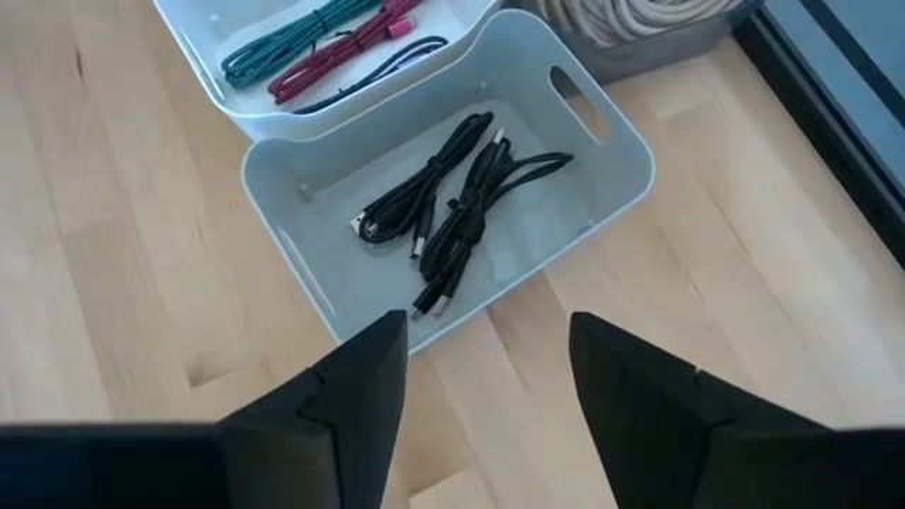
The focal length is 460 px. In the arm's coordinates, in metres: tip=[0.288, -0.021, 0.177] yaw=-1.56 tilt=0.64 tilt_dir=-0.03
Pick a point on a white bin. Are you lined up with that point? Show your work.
White bin: at (212, 26)
Going straight down, the gripper lands at: (458, 365)
Gap right in the picture: about -0.181 m
Gap up in the picture: about 0.239 m
Picture right, in the arm's axes = (cos(yaw), sin(yaw)) = (cos(-1.56), sin(-1.56)) = (0.011, -1.000)
Picture up, in the arm's axes = (-sin(yaw), cos(yaw)) = (1.000, 0.011)
Move = gap right * picture right + gap up * picture up = -0.181 * (0.011, -1.000) + 0.239 * (1.000, 0.011) = (0.237, 0.184) m
Goal = tip + move = (0.288, -0.021) + (0.237, 0.184) = (0.525, 0.163) m
Distance to move = sqrt(0.237^2 + 0.184^2) = 0.300 m
Lined up (within 0.02 m)? 0.300 >= 0.02, so no
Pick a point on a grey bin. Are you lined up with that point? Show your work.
Grey bin: at (316, 178)
Going straight down, the gripper lands at: (458, 365)
Gap right in the picture: about -0.097 m
Gap up in the picture: about 0.121 m
Picture right, in the arm's axes = (cos(yaw), sin(yaw)) = (cos(-1.56), sin(-1.56)) = (0.011, -1.000)
Picture up, in the arm's axes = (-sin(yaw), cos(yaw)) = (1.000, 0.011)
Move = gap right * picture right + gap up * picture up = -0.097 * (0.011, -1.000) + 0.121 * (1.000, 0.011) = (0.120, 0.098) m
Goal = tip + move = (0.288, -0.021) + (0.120, 0.098) = (0.408, 0.077) m
Distance to move = sqrt(0.120^2 + 0.098^2) = 0.155 m
Lined up (within 0.02 m)? 0.155 >= 0.02, so no
